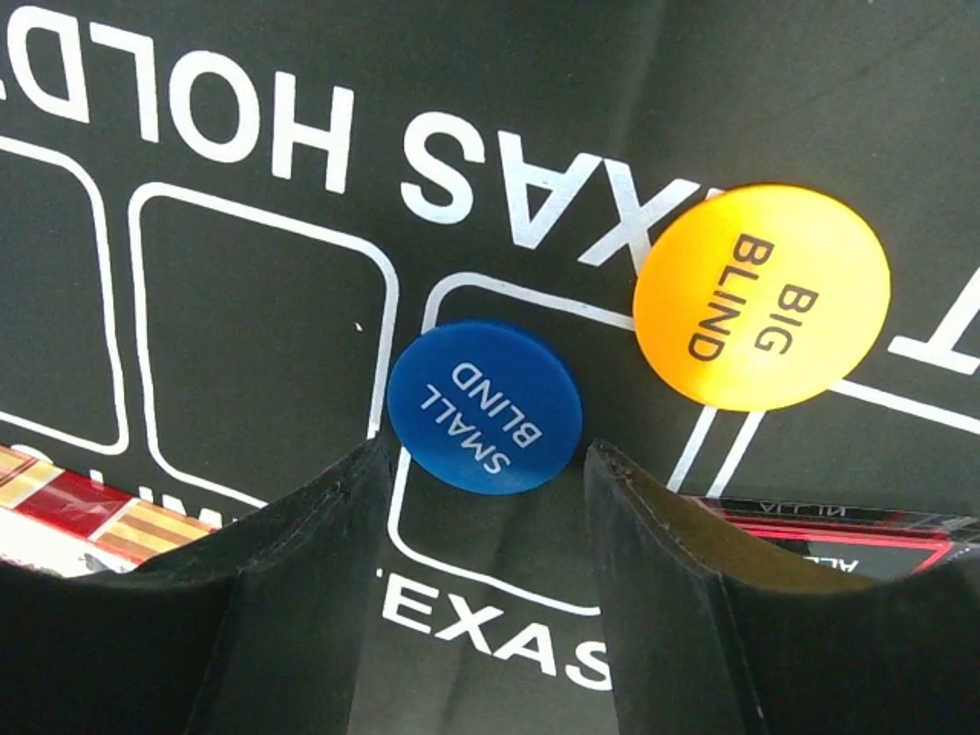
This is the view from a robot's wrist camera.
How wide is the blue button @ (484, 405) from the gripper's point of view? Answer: ~0.048 m
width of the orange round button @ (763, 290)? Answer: ~0.049 m
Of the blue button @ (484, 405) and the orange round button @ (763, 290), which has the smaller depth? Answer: The orange round button
